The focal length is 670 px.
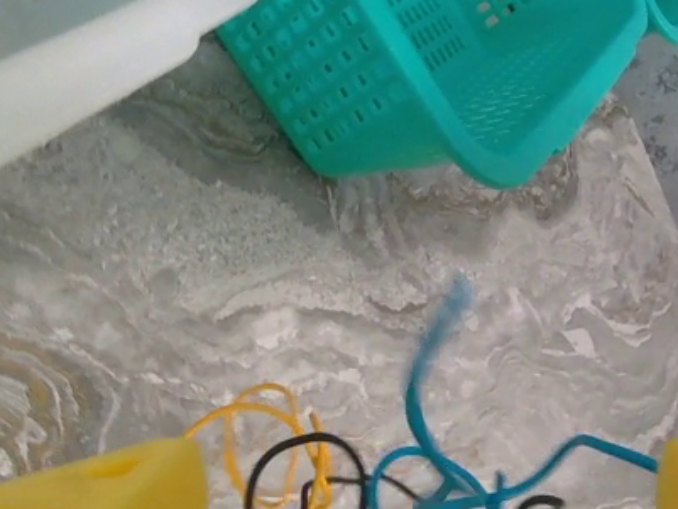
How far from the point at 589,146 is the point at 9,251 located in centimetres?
42.2

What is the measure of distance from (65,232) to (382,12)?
132mm

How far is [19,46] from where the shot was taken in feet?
0.780

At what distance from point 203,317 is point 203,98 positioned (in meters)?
0.095

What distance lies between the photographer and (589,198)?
1.586ft

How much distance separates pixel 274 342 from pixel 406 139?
10.0 cm

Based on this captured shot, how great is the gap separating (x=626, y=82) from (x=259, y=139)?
500 millimetres

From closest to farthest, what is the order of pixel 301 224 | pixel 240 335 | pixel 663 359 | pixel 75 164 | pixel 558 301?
1. pixel 75 164
2. pixel 240 335
3. pixel 301 224
4. pixel 558 301
5. pixel 663 359

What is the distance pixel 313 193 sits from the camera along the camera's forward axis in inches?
12.46

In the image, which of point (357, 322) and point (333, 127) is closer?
point (333, 127)

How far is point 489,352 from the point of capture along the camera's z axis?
1.193 ft

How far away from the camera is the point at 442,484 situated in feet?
1.033

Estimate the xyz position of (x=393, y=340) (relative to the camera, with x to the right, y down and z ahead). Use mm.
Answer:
(27, 42, 322)

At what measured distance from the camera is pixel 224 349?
26.6 cm

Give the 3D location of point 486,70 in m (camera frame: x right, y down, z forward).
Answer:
(0.092, -0.115, 0.403)

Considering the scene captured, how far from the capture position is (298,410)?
279 mm

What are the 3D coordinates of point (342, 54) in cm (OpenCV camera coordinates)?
(0.1, -7.5, 24.7)

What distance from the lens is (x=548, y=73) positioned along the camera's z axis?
33.3 centimetres

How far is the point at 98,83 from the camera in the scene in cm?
14.5

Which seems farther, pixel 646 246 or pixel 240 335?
pixel 646 246

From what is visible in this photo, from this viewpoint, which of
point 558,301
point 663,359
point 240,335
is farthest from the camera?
point 663,359

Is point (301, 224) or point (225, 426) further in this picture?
point (301, 224)

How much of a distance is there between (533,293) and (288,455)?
203 mm
